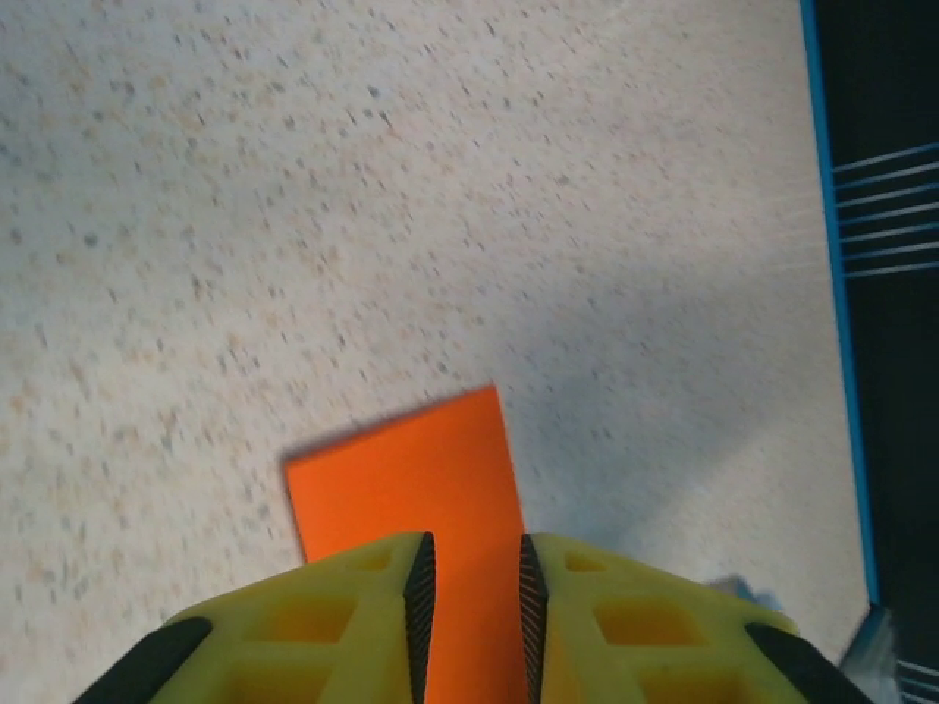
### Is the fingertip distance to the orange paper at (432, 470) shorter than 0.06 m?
nope

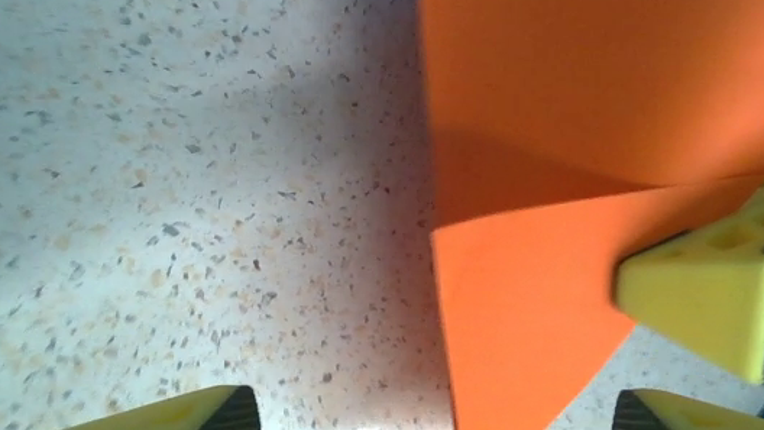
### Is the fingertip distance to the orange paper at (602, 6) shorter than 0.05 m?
nope

